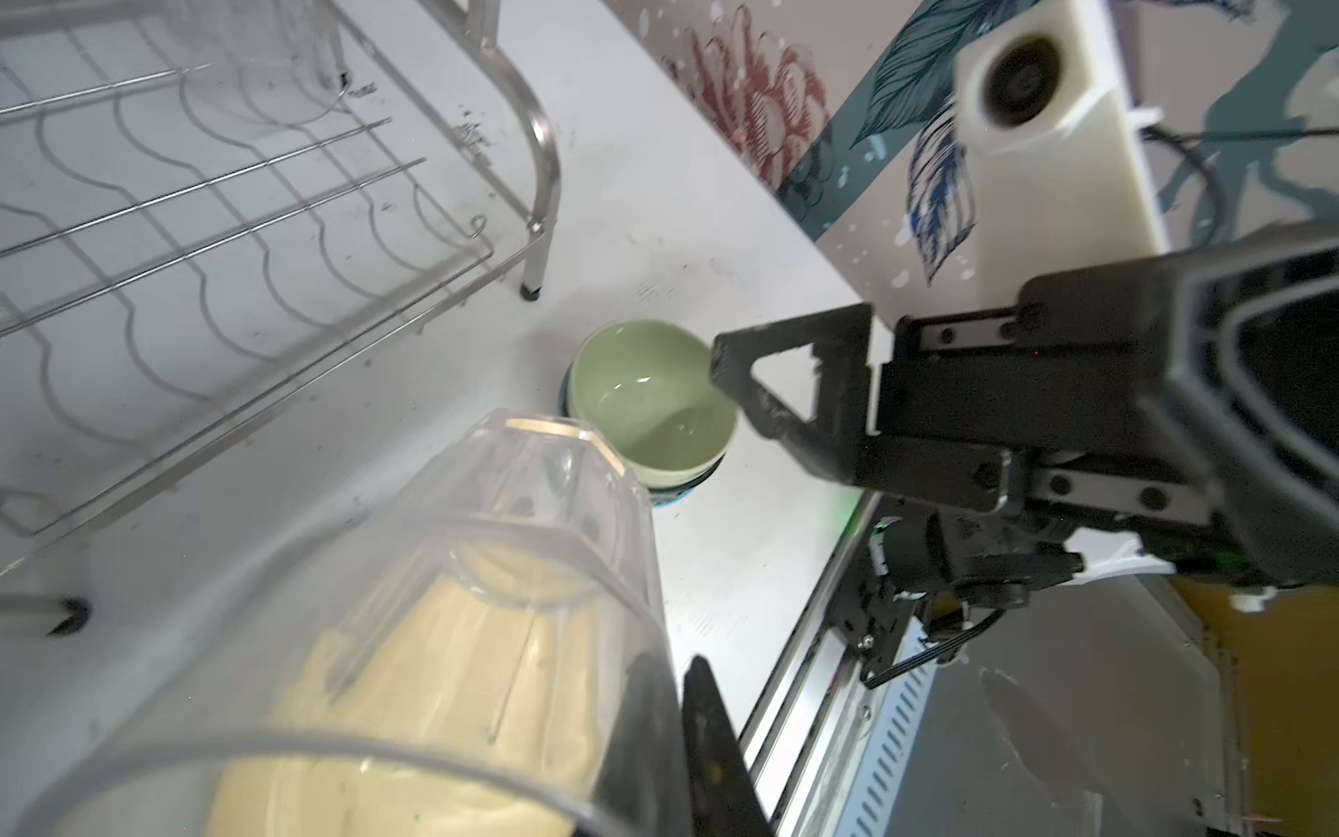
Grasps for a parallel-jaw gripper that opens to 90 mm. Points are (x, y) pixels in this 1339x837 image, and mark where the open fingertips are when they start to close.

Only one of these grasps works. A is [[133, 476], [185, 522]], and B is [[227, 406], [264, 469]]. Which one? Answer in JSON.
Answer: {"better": "B", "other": "slips"}

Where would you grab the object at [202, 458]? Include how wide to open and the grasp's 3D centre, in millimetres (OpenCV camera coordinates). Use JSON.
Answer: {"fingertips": [[226, 419], [263, 458]], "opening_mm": 30, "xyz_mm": [-250, 17, 278]}

